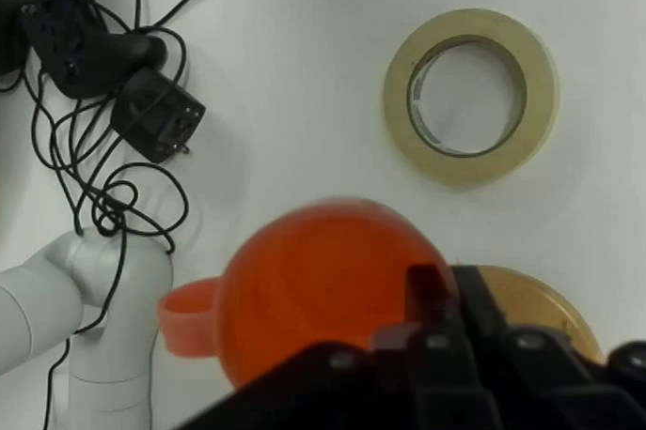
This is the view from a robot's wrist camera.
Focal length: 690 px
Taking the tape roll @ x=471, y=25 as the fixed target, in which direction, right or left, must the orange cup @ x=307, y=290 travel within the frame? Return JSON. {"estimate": "right"}
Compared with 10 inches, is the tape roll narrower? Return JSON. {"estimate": true}
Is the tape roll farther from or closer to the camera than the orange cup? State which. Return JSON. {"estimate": "farther"}
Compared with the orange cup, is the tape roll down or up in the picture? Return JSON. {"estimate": "up"}
